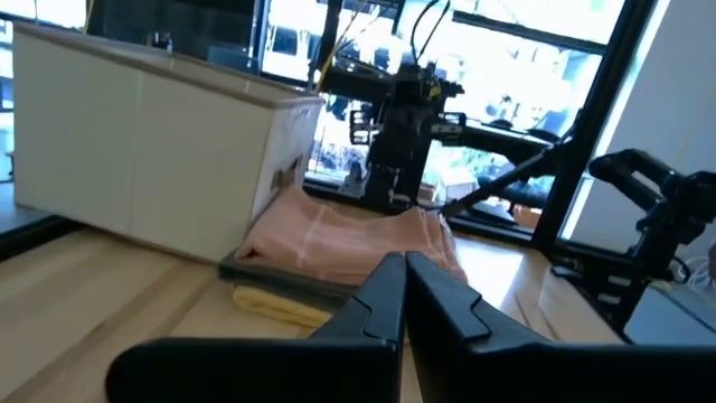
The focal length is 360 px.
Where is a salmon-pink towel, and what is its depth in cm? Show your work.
Location: (311, 242)
Edges: (255, 222), (456, 260)
Size in the image = √((456 - 255)² + (260 - 222)²) = 205 px
True size ≈ 22.3 cm
Distance from the camera = focal length × true size / size in the image = 360 × 22.3 / 205 = 39.2 cm
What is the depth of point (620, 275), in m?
0.770
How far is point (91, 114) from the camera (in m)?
0.384
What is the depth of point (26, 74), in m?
0.373
